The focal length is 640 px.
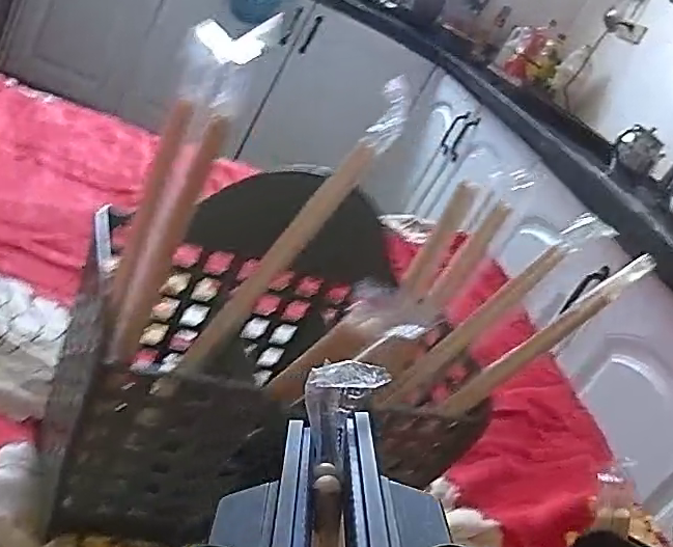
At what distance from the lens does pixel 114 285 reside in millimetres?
189

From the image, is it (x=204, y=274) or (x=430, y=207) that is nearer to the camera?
(x=204, y=274)

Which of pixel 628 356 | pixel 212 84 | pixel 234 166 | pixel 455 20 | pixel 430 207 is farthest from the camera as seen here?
pixel 455 20

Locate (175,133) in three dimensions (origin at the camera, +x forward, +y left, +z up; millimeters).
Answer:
(156, 40, 36)

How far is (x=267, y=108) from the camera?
1892mm

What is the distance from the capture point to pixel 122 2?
1.677 metres

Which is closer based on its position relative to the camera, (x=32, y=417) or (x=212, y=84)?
(x=212, y=84)

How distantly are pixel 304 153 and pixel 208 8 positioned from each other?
540 mm

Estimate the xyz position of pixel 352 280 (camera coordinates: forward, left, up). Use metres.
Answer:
(0.296, -0.007, -0.003)

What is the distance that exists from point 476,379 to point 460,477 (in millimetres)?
151

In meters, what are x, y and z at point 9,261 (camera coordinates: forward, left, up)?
(0.346, 0.194, 0.009)

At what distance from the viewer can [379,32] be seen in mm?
1794

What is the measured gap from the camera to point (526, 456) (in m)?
0.462

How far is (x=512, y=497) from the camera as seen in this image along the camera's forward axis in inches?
16.26

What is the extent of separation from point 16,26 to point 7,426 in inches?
71.46

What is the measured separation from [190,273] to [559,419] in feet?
1.284

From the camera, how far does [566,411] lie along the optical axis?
21.65 inches

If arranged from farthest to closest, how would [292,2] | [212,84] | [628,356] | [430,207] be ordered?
[292,2] → [430,207] → [628,356] → [212,84]

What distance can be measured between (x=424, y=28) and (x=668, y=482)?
5.817 ft

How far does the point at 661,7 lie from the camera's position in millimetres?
1800

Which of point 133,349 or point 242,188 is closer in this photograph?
point 133,349

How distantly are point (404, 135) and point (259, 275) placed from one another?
1.715 m

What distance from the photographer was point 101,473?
0.220 meters
